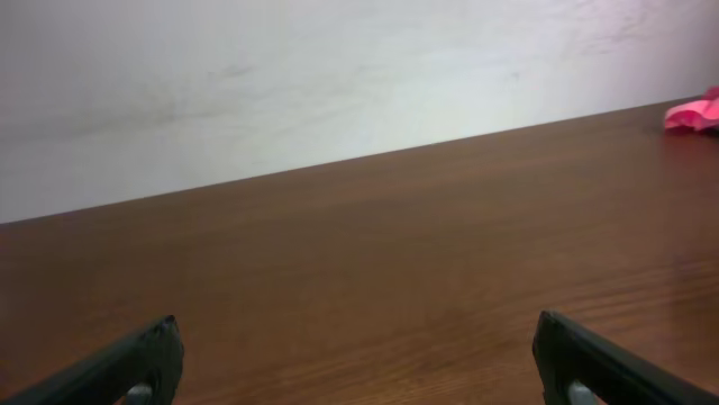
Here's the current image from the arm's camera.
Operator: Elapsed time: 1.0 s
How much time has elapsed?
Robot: The elapsed time is 1.0 s.
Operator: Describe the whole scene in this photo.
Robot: A mostly bare, dark brown surface with a wood-like look meets a pale wall behind it. Something bright pink is partly visible at the right edge, and two dark gripper fingers reach in from the bottom corners.
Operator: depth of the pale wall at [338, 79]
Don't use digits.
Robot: fifty-seven centimetres
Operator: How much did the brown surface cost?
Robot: The photo can't show that.
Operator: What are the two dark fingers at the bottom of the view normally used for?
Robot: They are normally used for gripping and holding objects.
